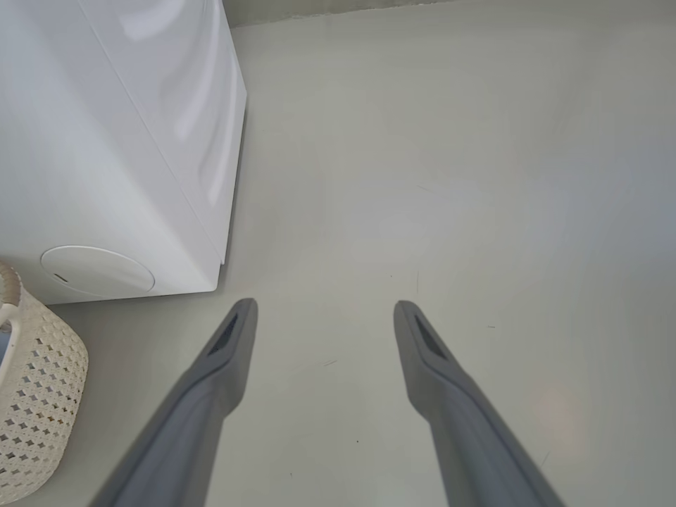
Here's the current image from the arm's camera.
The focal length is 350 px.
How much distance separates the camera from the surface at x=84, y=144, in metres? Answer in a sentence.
Relative to the camera, the surface at x=84, y=144 sits at a depth of 0.209 m.

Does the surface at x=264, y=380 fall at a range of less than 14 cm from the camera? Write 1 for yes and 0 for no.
0

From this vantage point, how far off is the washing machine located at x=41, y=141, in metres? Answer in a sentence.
The washing machine located at x=41, y=141 sits 0.205 m from the camera.

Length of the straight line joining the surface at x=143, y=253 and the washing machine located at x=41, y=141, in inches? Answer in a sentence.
The Euclidean distance from the surface at x=143, y=253 to the washing machine located at x=41, y=141 measures 5.2 in.

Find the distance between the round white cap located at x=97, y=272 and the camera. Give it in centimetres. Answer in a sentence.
The round white cap located at x=97, y=272 lies at roughly 33.8 cm from the camera.

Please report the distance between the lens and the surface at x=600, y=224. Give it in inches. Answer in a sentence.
The depth of the surface at x=600, y=224 is 16.9 in.

